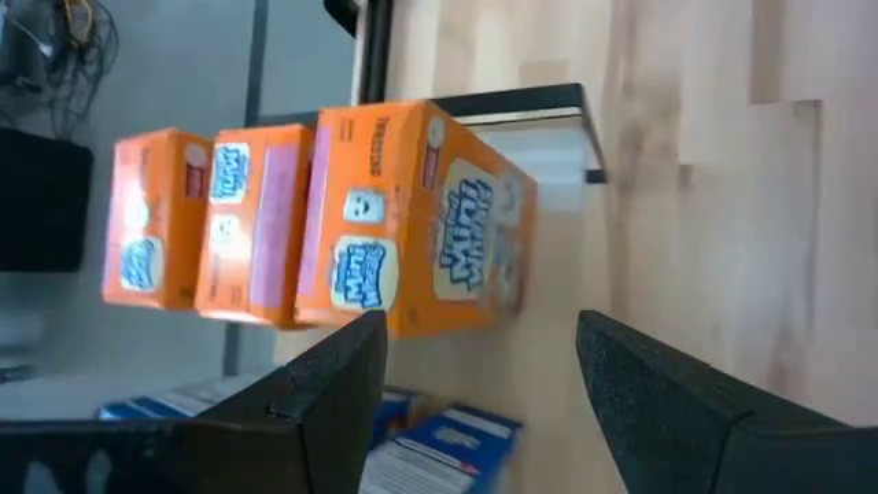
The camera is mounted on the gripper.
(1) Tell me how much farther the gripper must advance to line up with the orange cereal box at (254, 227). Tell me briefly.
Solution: Roughly 2.0 in ahead of the tips.
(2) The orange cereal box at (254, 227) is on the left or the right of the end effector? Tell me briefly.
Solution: Left!
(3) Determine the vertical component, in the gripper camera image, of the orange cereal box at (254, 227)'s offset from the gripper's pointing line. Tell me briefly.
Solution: Go 0.4 in up.
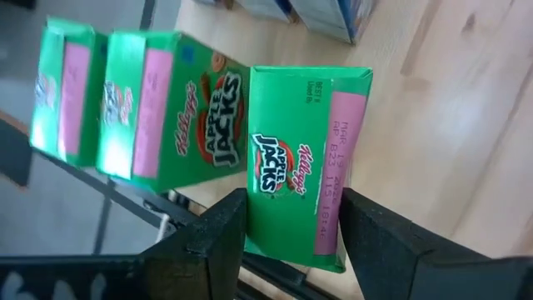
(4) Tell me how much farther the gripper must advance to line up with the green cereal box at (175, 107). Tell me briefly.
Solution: Roughly 1.0 in ahead of the tips.
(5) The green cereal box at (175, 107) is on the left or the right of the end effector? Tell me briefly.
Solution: Left!
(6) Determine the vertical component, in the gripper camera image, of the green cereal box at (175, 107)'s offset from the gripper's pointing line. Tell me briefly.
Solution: Go 1.3 in up.
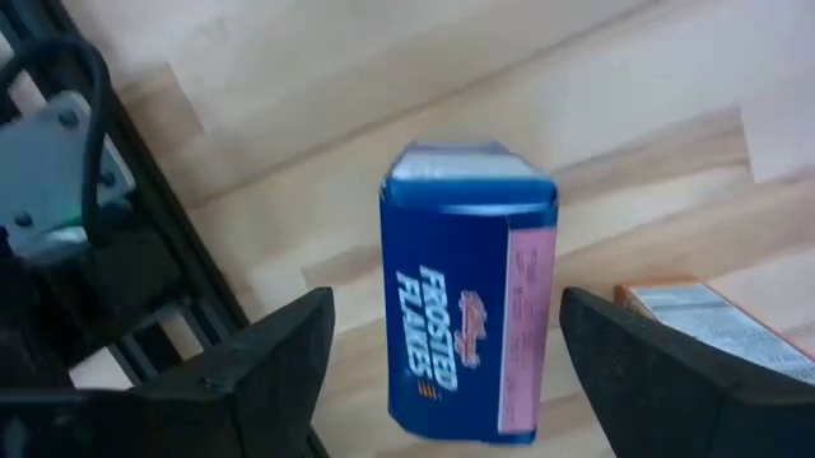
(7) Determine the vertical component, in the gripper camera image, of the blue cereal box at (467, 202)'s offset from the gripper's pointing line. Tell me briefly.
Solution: Go 1.2 in up.
